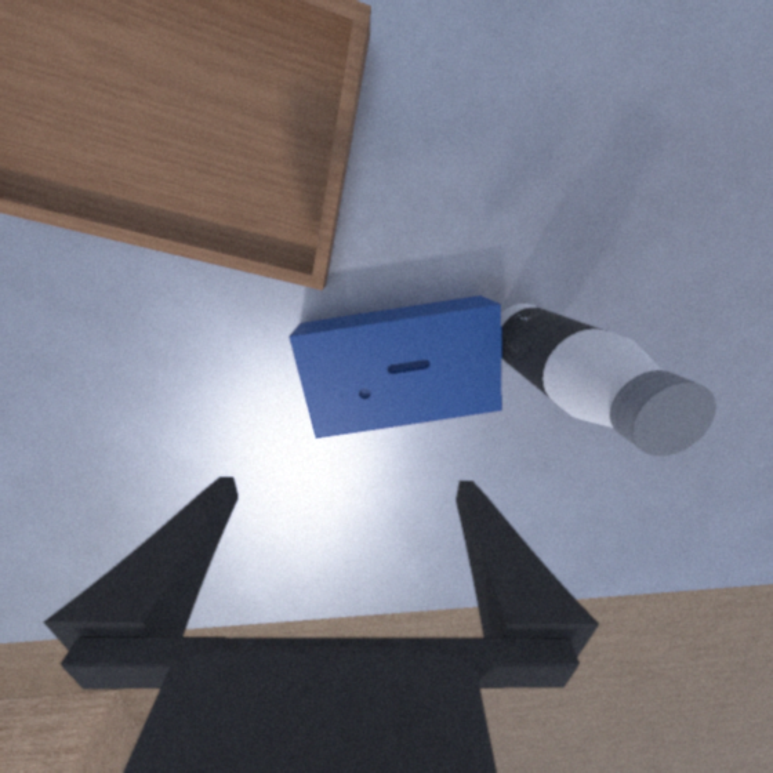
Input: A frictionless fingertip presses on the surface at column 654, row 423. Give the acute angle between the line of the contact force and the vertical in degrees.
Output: 0°
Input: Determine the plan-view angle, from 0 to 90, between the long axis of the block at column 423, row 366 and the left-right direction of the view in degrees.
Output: 8°
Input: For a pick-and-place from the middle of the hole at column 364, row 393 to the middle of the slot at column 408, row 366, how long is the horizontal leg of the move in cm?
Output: 3 cm
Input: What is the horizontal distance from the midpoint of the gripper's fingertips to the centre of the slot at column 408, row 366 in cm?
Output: 4 cm
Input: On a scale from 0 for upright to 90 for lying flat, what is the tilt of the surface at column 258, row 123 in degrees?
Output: 90°
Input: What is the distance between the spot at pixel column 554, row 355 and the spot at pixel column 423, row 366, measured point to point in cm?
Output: 8 cm
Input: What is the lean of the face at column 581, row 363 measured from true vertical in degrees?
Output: 17°
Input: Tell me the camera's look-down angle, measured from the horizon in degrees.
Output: 67°
